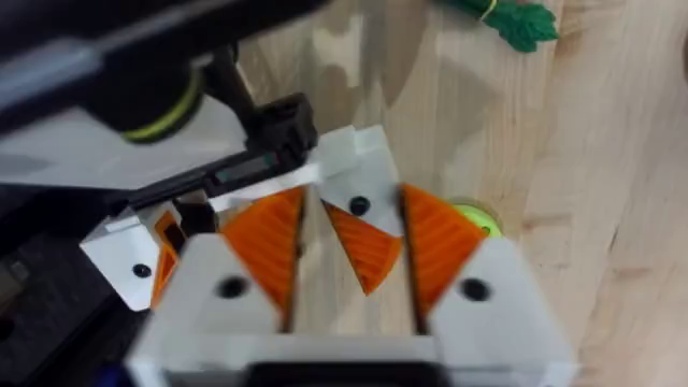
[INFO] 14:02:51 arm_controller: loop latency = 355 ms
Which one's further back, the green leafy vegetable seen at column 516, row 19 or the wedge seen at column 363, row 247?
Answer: The green leafy vegetable
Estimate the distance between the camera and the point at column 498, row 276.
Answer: 12.5 centimeters
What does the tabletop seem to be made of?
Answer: Light-coloured wood
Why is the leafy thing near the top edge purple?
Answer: It isn't purple; the leafy thing near the top edge is green.
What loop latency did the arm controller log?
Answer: The arm controller logged a loop latency of 355 ms.
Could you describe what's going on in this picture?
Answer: A gripper with white and orange fingers reaches over a pale surface, with another similar set of white and orange fingers close by. Dark mechanical parts fill much of the left side. A green leafy item lies near the top, and a bright yellow-green round object is partly hidden behind one of the fingers.
